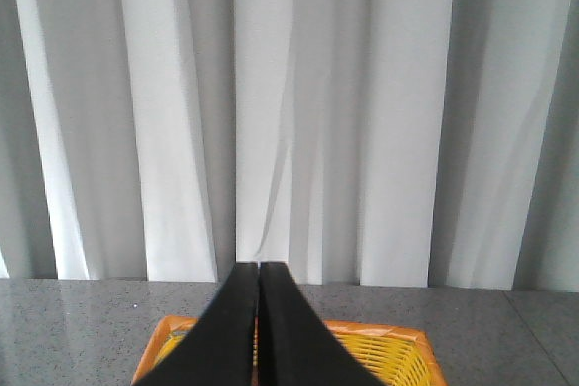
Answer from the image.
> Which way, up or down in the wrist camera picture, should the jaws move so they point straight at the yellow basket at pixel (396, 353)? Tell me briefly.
Down from the camera's view.
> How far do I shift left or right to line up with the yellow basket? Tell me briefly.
Close to 138 mm right.
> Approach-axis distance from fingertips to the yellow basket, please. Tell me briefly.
Around 315 mm to go.
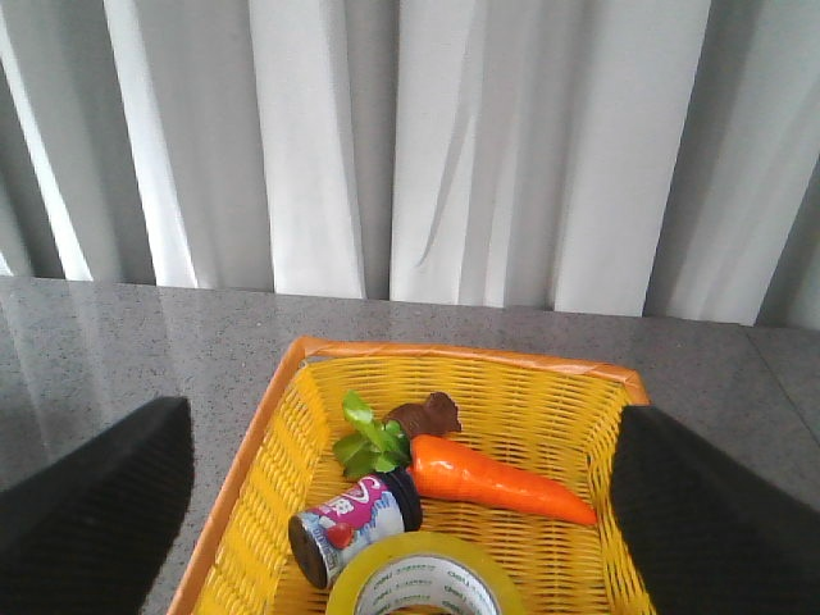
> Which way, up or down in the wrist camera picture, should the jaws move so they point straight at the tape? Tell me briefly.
Down from the camera's view.
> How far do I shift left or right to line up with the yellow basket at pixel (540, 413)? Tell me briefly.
Close to 104 mm right.
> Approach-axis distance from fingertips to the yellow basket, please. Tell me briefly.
Around 352 mm to go.
